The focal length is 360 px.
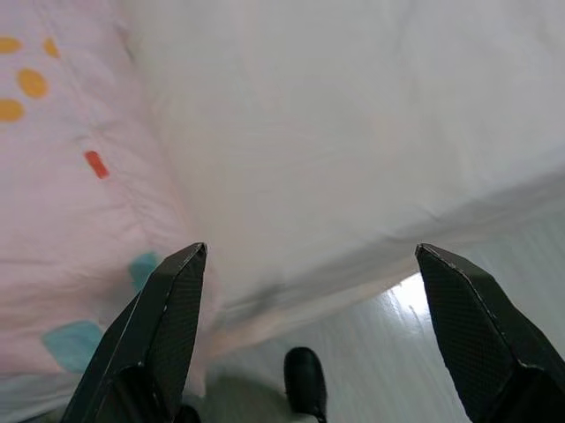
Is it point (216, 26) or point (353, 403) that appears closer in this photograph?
point (216, 26)

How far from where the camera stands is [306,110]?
0.346 m

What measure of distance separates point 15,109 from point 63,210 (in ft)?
0.219

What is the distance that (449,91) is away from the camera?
0.348 m

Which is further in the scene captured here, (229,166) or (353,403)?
(353,403)

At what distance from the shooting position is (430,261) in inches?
4.18

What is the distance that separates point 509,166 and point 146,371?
13.93 inches

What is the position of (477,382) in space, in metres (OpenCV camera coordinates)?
(0.043, 0.039, 0.079)

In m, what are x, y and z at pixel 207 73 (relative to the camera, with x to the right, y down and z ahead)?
(-0.076, -0.135, 0.361)

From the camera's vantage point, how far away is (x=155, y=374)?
0.234 feet

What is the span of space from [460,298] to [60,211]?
0.210 m

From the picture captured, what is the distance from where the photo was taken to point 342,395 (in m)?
0.673

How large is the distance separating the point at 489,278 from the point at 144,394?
0.081m

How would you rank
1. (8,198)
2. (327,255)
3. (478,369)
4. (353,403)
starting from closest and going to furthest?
1. (478,369)
2. (8,198)
3. (327,255)
4. (353,403)

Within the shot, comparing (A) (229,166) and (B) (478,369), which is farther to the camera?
(A) (229,166)

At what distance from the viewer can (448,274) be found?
0.095 m

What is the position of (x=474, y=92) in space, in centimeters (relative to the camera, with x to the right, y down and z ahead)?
(18.7, -11.2, 34.7)

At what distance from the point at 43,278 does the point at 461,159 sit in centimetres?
33.4

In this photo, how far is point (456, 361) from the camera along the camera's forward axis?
0.087 meters

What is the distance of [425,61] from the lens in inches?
14.15

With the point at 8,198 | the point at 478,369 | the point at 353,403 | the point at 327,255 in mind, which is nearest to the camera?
the point at 478,369

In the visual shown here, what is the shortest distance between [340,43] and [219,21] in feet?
0.430

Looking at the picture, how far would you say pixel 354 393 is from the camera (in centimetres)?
67.2
